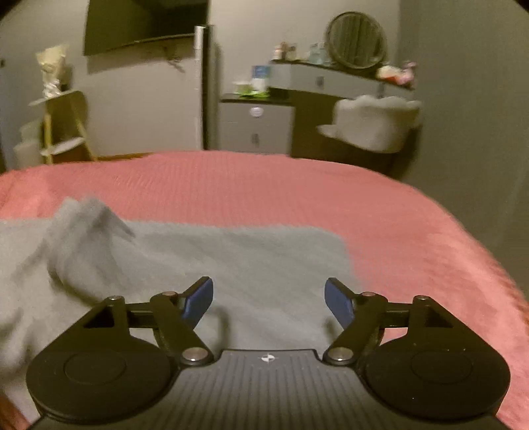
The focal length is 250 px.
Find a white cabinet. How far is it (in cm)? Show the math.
Location: (256, 127)
Endpoints: (217, 123), (293, 130)
Size in the image = sqrt((293 - 217)**2 + (130 - 123)**2) = 76 px
Actual size ~ 46.0 cm
Depth = focal length * actual size / size in the image = 250 * 46.0 / 76 = 151.3 cm
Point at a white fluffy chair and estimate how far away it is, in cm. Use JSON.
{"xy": [374, 124], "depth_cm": 117.5}
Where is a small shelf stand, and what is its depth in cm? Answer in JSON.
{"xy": [67, 146], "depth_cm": 144.5}
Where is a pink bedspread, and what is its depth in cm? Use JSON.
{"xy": [298, 185], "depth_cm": 49.8}
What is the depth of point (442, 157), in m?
1.066
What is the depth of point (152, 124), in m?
1.684
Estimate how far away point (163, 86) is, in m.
1.550
